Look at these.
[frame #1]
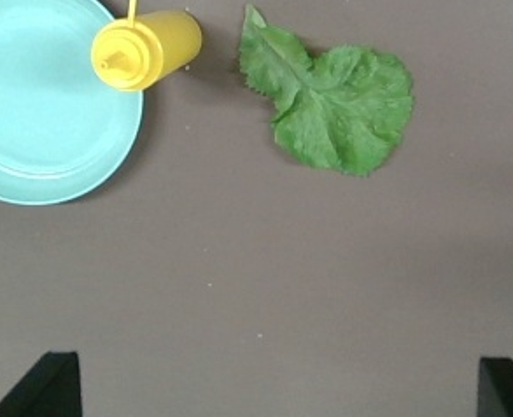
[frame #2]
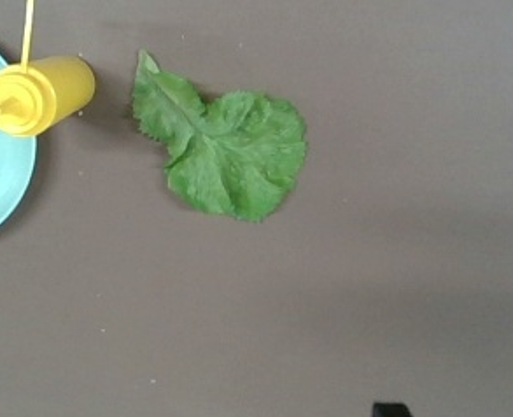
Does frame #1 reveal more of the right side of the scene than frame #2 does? no
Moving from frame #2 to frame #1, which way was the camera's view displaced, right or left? left
